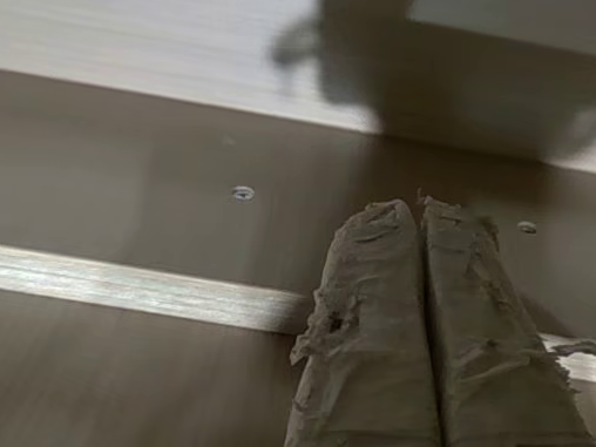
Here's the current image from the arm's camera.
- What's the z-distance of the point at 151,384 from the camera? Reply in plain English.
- The distance from the camera to the point at 151,384 comes out to 21.9 cm.
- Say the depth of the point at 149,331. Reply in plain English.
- From where the picture was taken, the point at 149,331 is about 23.5 cm away.
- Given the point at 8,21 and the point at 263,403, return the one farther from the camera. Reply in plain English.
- Between the point at 263,403 and the point at 8,21, the one that lies farther from the camera is the point at 8,21.
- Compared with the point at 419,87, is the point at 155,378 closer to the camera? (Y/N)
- Y
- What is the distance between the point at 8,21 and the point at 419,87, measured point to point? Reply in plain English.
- The actual distance between the point at 8,21 and the point at 419,87 is close to 17.8 cm.
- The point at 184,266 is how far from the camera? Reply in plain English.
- The point at 184,266 appears at a camera distance of 24.1 cm.
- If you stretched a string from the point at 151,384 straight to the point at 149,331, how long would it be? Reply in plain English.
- The Euclidean distance from the point at 151,384 to the point at 149,331 measures 2.1 cm.
